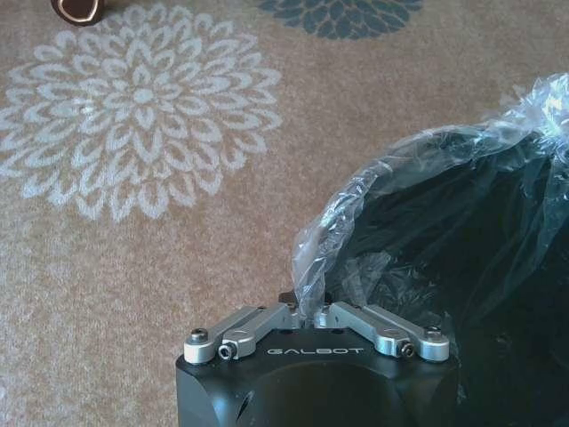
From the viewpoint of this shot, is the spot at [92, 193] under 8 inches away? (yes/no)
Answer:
no
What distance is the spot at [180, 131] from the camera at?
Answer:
54.6 centimetres
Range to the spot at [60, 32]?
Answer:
61.9 centimetres
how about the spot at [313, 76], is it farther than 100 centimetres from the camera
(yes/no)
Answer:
no
